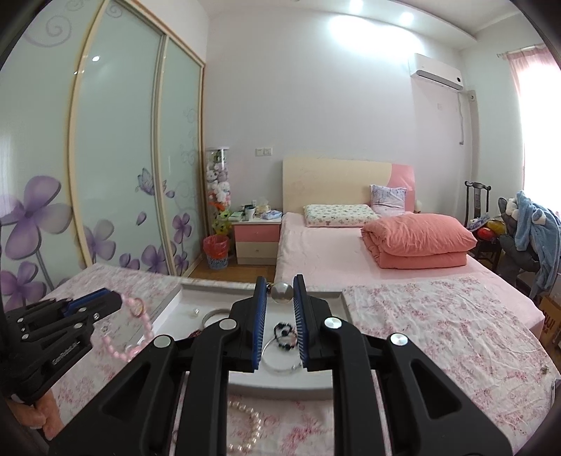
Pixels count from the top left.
**The spot at pixel (365, 141) — depth?
1. 4.42 meters
2. 3.01 meters
3. 2.04 meters**
3.

**Can you tell me whether the spot at pixel (233, 111) or the spot at pixel (137, 175) is closer to the camera?
1. the spot at pixel (233, 111)
2. the spot at pixel (137, 175)**
2.

**Report the depth difference of the spot at pixel (229, 190) with respect to the spot at pixel (181, 115).
1. 0.38 meters
2. 0.54 meters**
2.

**Compute the depth of the spot at pixel (110, 125) in camera coordinates.
1. 0.47 meters
2. 0.85 meters**
2.

**Estimate depth: the spot at pixel (345, 335).
1. 0.07 meters
2. 0.11 meters**
1.

**Measure the straight-line distance from the spot at pixel (229, 190) to the spot at pixel (110, 125).
1. 1.41 meters
2. 0.68 meters**
1.

